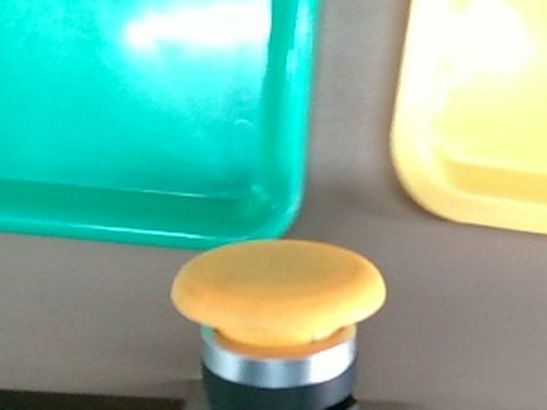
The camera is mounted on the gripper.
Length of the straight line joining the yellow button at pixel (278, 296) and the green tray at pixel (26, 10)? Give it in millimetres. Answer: 249 mm
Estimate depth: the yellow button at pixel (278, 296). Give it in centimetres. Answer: 13 cm
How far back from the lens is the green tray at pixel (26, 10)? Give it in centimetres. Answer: 32 cm
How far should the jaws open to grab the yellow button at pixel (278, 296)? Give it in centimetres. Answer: 4 cm
